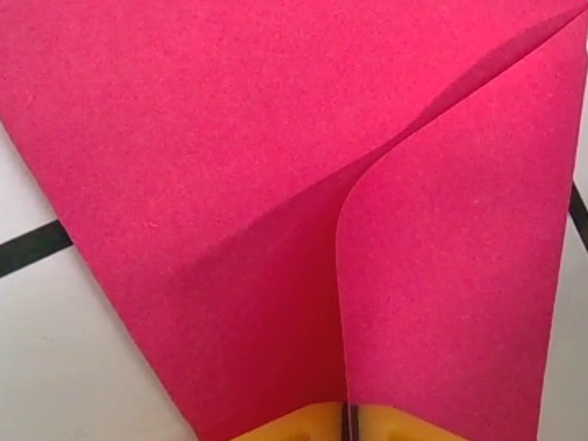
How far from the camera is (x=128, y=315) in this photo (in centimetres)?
9.0

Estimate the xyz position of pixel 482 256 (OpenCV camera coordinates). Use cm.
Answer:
(3.1, 0.6, 10.6)

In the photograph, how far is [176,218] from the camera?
93 mm

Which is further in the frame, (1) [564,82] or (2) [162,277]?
(1) [564,82]

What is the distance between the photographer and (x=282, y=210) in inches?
3.83

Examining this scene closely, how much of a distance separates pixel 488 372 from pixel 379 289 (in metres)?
0.024

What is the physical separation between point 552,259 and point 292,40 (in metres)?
0.058

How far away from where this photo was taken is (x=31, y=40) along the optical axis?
90mm

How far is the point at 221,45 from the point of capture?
0.097 meters

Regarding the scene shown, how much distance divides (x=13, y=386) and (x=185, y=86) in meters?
0.046

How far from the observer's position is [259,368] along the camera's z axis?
94 mm

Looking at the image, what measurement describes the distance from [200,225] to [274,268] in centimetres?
1.2

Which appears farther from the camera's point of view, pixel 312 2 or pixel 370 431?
pixel 312 2

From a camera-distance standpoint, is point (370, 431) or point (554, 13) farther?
point (554, 13)

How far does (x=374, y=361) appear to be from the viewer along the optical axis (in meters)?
0.099

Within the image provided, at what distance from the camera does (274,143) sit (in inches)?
3.86

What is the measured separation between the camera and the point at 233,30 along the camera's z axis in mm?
98

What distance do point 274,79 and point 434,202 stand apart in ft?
0.106

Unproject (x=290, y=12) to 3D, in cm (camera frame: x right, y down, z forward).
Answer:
(0.0, -3.3, 10.1)

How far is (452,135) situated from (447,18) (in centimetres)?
2.1

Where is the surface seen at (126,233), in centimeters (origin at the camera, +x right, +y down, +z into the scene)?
(-2.3, 0.2, 9.1)
